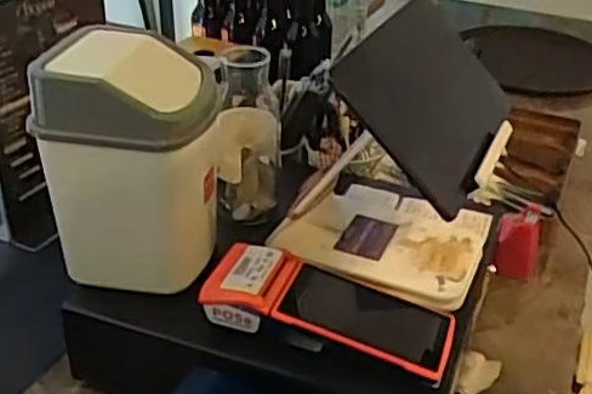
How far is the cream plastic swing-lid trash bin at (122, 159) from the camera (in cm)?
68.9
